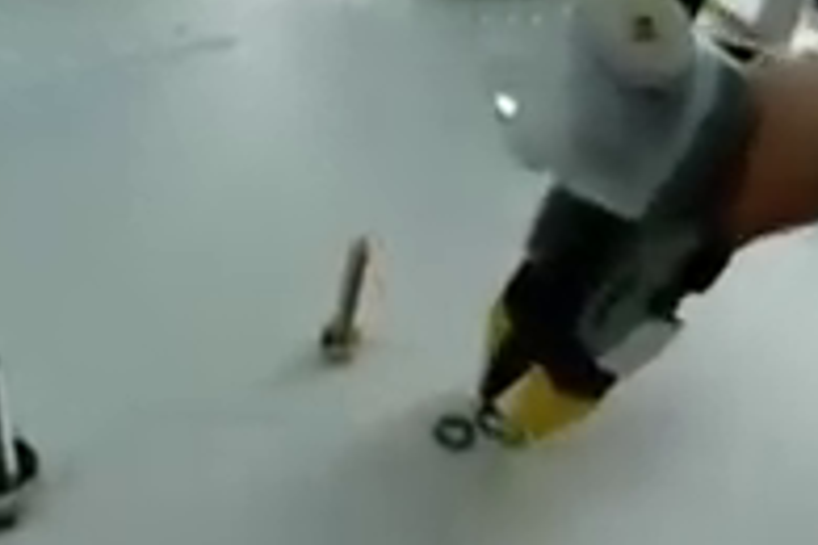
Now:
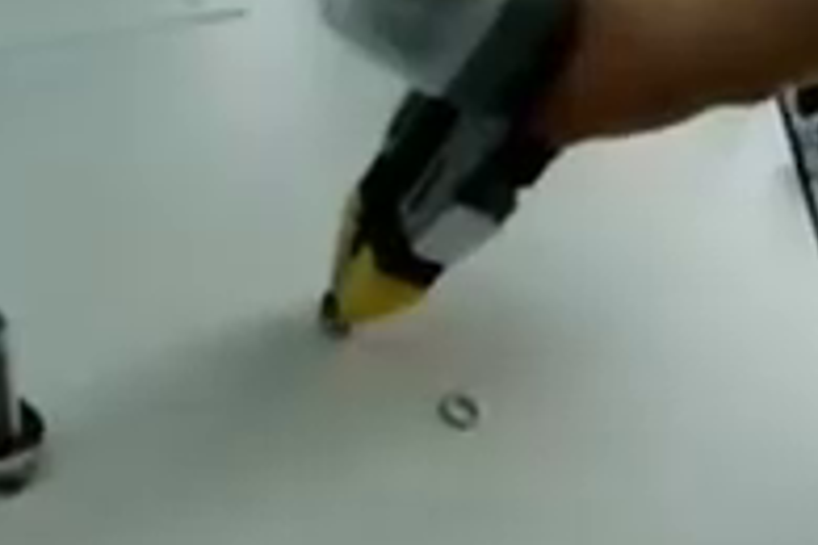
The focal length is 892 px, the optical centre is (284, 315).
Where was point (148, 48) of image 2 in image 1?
[139, 79]
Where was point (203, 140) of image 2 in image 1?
[195, 171]
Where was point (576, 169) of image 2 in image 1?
hidden
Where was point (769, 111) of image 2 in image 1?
hidden
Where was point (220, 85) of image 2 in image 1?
[210, 115]
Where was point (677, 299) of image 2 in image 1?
hidden
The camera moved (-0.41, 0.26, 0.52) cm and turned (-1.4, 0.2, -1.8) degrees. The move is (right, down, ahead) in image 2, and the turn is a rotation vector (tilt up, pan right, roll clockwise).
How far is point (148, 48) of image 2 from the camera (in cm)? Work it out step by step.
Match in image 1: (139, 79)
Lens distortion: too large to triangulate
Depth by eye ≈ 62.3 cm
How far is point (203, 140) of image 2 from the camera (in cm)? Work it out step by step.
Match in image 1: (195, 171)
Lens distortion: small
Corrected for the turn = (195, 171) rotated by (1.4, -0.2, 1.8) degrees = (196, 146)
Parallax in x = 196 − 203 = -7 px, too small to triangulate
Depth by eye ≈ 52.6 cm
